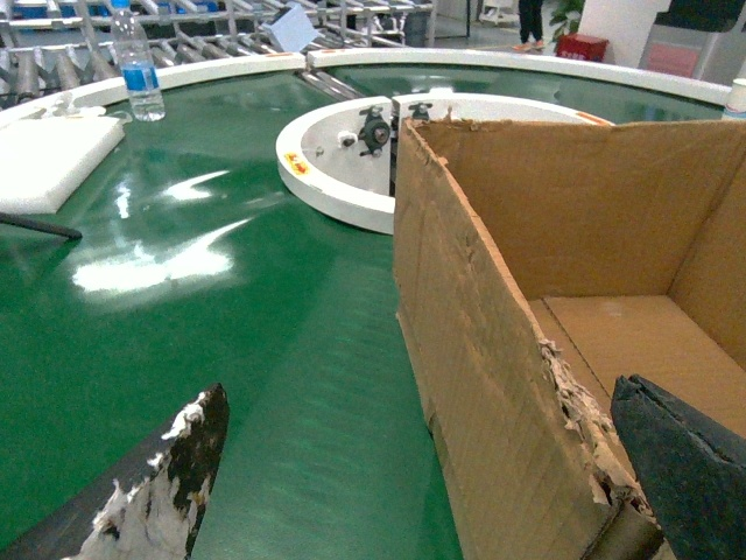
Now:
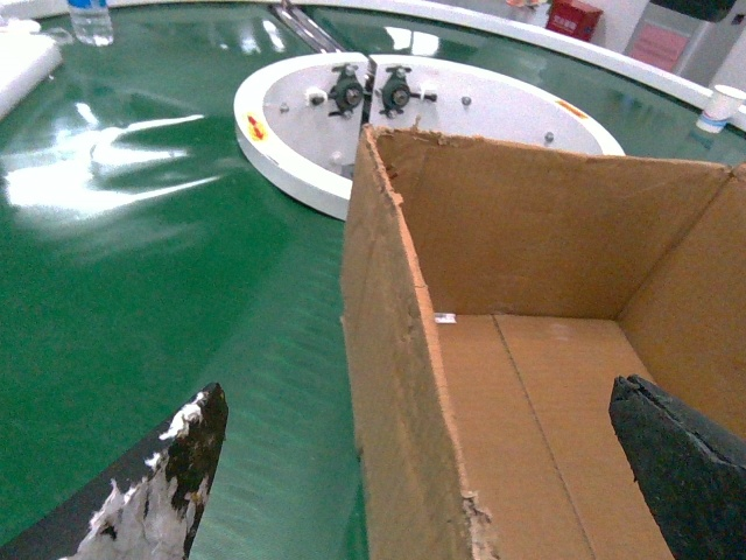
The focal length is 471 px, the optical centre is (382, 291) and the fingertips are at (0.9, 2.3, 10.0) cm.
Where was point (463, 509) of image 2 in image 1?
[543, 355]
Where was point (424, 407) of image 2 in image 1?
[493, 307]
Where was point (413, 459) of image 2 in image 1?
[488, 366]
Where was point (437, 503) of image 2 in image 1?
[517, 377]
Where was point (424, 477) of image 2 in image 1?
[502, 370]
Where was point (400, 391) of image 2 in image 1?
[467, 320]
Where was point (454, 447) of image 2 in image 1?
[526, 315]
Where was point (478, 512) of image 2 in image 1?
[556, 356]
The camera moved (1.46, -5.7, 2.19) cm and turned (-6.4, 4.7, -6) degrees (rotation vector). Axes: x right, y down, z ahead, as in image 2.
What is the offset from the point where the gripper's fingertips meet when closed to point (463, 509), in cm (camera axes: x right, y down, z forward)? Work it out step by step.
Match in image 1: (543, 355)
Lens distortion: small
Corrected for the turn = (543, 355) rotated by (6.4, -4.7, 6) degrees = (495, 315)
Parallax in y = 315 − 509 = -194 px
Pixels from centre = 315 − 291 = 24 px
Depth = (focal length × move down − pixels from centre × move ahead) / parallax = (471 × (-5.7) − 24 × 2.19) / (-194) = (-2684.7 − 52.56) / (-194) = -2737.26 / (-194) = 14.1 cm
Right of the camera = (x − centre x) × depth / focal length = (463 − 382) × 14.1 / 471 = 2.4 cm
Down from the camera = (y − centre y) × depth / focal length = (509 − 291) × 14.1 / 471 = 6.5 cm
From the fingertips = (right, down, depth) − fingertips = (2.4, 6.5, 14.1) − (0.9, 2.3, 10.0) = (1.5, 4.2, 4.1) cm
Between the fingers? no
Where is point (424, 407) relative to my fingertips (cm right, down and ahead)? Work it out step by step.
Match in image 1: (493, 307)
Lens distortion: small
Corrected for the turn = (493, 307) rotated by (6.4, -4.7, 6) degrees = (454, 264)
Parallax in y = 264 − 407 = -143 px
Pixels from centre = 264 − 291 = -27 px
Depth = (focal length × move down − pixels from centre × move ahead) / parallax = (471 × (-5.7) − (-27) × 2.19) / (-143) = (-2684.7 − (-59.13)) / (-143) = -2625.57 / (-143) = 18.4 cm
Right of the camera = (x − centre x) × depth / focal length = (424 − 382) × 18.4 / 471 = 1.6 cm
Down from the camera = (y − centre y) × depth / focal length = (407 − 291) × 18.4 / 471 = 4.5 cm
From the fingertips = (right, down, depth) − fingertips = (1.6, 4.5, 18.4) − (0.9, 2.3, 10.0) = (0.7, 2.2, 8.4) cm
Between the fingers? no
